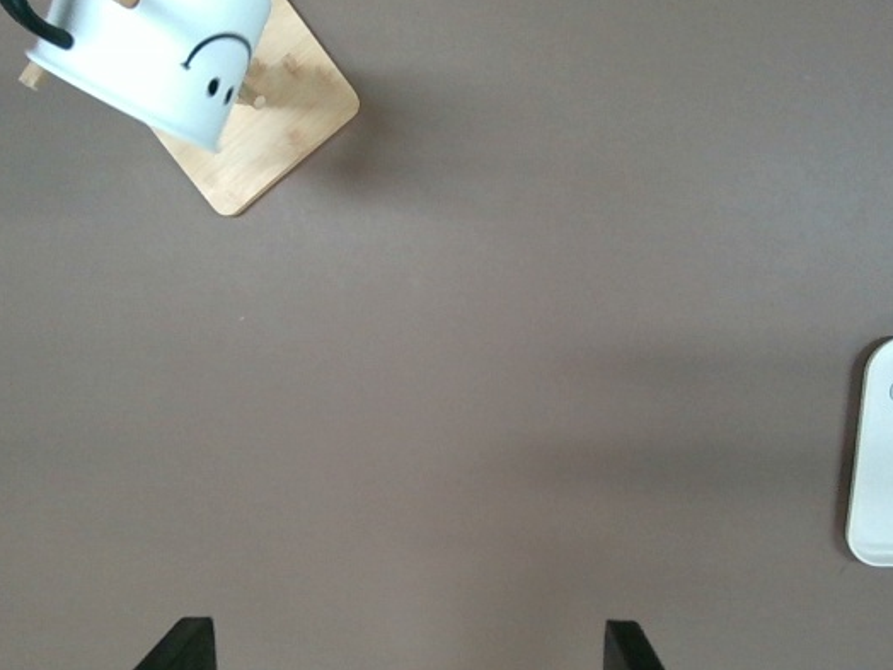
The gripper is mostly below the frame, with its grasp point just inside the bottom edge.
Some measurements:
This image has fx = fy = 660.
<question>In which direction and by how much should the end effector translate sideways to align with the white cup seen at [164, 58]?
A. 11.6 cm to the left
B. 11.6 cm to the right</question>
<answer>A</answer>
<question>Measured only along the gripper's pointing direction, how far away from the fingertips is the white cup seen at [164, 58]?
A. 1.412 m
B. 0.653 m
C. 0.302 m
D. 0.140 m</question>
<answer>D</answer>
